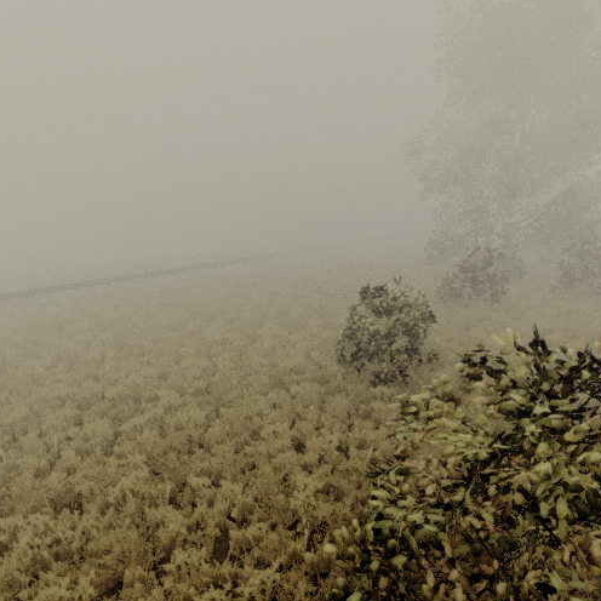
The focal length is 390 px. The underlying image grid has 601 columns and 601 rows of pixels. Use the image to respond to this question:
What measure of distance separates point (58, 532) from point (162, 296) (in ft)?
68.7

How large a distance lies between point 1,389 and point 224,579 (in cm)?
1061

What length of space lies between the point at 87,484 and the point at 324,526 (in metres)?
4.15

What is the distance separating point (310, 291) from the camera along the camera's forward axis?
78.4 ft

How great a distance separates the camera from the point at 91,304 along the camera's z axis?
22.9 meters

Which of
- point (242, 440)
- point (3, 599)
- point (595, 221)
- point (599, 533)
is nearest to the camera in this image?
point (599, 533)

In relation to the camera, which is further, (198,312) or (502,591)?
(198,312)

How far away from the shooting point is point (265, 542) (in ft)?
18.0

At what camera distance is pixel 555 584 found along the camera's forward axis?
2.79 meters

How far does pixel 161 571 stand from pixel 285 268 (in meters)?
31.5

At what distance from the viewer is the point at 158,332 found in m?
16.6

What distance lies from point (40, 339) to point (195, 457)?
12.5m

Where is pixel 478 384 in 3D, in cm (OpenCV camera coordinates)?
(159, 77, 345)

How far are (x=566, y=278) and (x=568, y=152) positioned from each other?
499 inches

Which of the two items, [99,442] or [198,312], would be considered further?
[198,312]

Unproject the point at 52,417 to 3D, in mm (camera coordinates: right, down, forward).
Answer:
(-6066, 2888, 9246)

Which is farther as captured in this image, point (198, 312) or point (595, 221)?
point (595, 221)

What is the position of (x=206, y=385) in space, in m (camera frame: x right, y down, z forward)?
(-2.86, 2.64, 11.59)

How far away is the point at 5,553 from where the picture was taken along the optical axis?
5.43 meters

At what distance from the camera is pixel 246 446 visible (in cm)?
784

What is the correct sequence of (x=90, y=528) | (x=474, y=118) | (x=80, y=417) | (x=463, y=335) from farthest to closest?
(x=474, y=118), (x=463, y=335), (x=80, y=417), (x=90, y=528)

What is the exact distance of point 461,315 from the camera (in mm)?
17467
